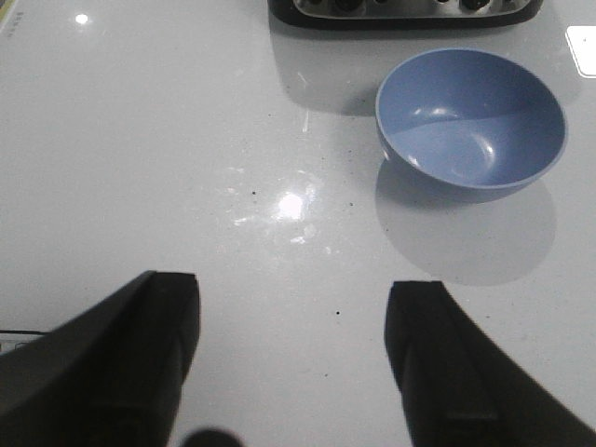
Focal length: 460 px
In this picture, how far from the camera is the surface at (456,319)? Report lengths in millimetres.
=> I'd estimate 95 millimetres.
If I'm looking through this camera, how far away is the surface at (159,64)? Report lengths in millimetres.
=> Looks like 447 millimetres.
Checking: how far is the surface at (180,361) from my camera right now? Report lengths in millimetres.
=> It's 94 millimetres away.
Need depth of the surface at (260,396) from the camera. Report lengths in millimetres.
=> The camera is 287 millimetres from the surface at (260,396).
